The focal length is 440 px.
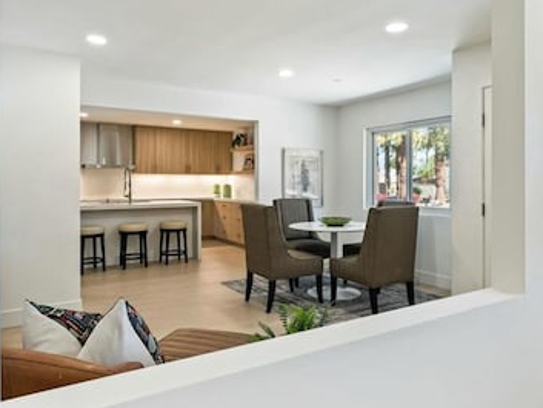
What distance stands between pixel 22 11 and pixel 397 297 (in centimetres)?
423

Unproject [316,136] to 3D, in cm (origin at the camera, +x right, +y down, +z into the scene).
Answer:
(70, -107, 678)

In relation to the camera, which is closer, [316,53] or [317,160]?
[316,53]

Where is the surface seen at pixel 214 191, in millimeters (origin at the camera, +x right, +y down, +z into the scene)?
(-1175, -284, 9271)

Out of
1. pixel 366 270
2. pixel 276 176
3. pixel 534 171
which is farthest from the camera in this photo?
pixel 276 176

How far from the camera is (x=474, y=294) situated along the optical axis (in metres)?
1.76

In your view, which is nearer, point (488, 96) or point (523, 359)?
point (523, 359)

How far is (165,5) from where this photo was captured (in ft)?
9.73

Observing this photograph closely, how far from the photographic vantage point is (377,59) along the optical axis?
4.22 meters

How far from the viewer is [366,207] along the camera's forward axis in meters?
6.43

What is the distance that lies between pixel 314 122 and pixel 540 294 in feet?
17.0

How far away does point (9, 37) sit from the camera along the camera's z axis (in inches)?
146

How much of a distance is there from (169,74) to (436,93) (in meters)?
3.19

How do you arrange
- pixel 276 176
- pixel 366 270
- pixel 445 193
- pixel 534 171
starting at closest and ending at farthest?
pixel 534 171 < pixel 366 270 < pixel 445 193 < pixel 276 176

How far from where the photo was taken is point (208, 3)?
293cm

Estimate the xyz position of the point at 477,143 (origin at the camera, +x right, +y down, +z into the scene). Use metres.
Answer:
(1.96, -0.58, 4.09)

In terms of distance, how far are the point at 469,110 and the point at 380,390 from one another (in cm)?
348

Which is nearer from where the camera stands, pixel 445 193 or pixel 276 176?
pixel 445 193

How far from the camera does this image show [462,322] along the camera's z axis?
61.6 inches

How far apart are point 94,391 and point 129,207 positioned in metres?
5.64

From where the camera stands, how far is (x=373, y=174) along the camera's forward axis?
6.46 metres

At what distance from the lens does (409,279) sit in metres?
4.15

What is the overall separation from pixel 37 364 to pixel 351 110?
604 cm
